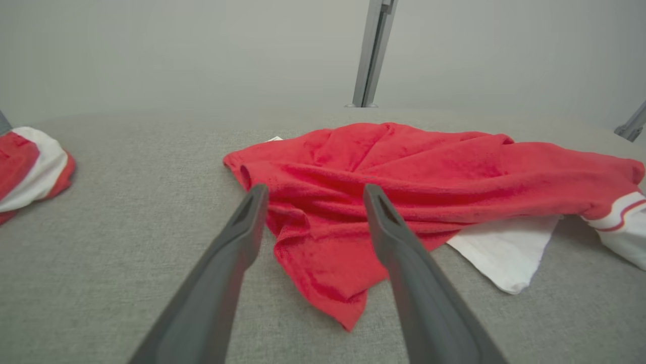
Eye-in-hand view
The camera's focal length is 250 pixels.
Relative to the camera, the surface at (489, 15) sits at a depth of 0.59 meters.
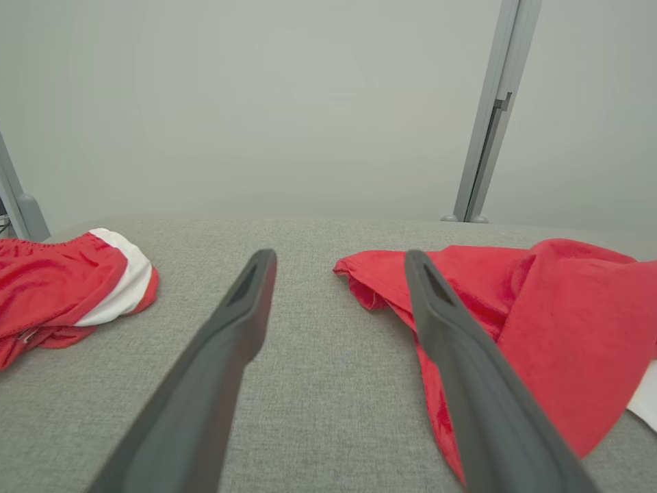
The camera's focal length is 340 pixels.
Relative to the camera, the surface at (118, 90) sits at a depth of 0.64 meters.
